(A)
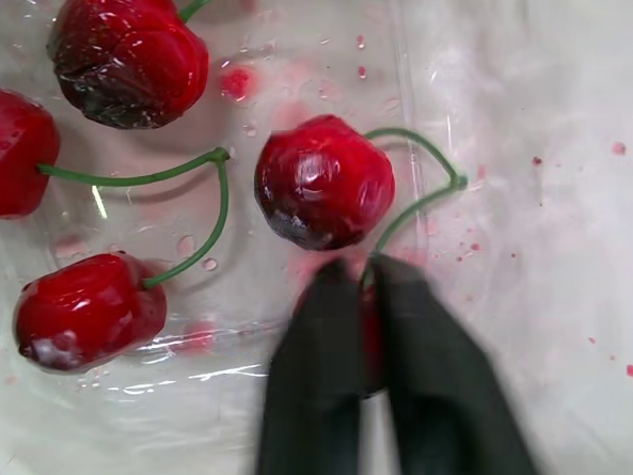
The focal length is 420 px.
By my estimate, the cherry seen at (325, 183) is 9 cm from the camera.
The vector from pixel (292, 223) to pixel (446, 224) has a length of 5 cm.
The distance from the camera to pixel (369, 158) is 9 cm.
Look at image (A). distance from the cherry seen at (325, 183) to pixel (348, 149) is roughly 1 cm
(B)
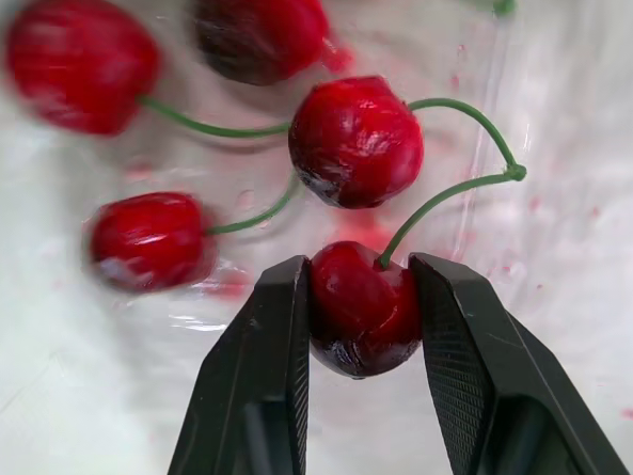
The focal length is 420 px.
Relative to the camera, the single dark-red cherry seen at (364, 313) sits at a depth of 9 cm.
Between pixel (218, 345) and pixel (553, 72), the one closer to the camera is pixel (218, 345).
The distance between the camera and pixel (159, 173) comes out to 11 cm.
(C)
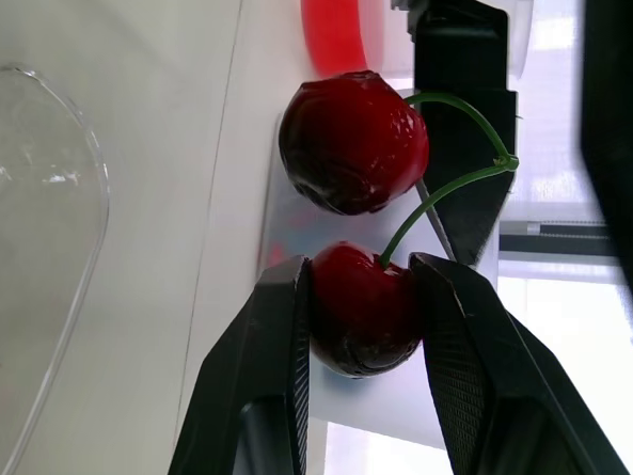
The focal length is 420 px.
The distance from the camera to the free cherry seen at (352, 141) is 9 cm.
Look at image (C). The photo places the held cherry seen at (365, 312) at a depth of 9 cm.
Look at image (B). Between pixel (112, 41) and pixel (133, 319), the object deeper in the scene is pixel (133, 319).
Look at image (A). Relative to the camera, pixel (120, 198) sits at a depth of 11 cm.
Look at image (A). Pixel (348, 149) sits 9 cm from the camera.
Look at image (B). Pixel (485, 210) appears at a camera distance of 12 cm.
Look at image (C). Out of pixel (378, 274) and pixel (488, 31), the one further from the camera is pixel (488, 31).
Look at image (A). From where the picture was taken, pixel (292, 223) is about 9 cm away.
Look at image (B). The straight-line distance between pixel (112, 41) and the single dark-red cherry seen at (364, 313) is 8 cm.
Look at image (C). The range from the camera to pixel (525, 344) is 6 cm.
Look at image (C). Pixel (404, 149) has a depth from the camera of 9 cm.
